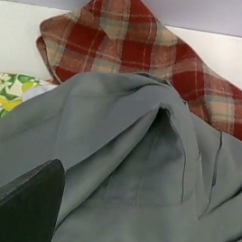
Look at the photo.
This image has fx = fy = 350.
**In this picture, how far from the camera is the surface at (77, 15)? A rough figure will do.**
I'd estimate 54 centimeters.

**In this picture, how far from the camera is the surface at (69, 208)? A rough figure will do.**
I'd estimate 33 centimeters.

**In this picture, how far from the camera is the red plaid cloth located at (146, 62)? A rough figure will do.**
I'd estimate 58 centimeters.

**In this picture, how far from the camera is the surface at (205, 200)? A rough figure will do.**
I'd estimate 35 centimeters.

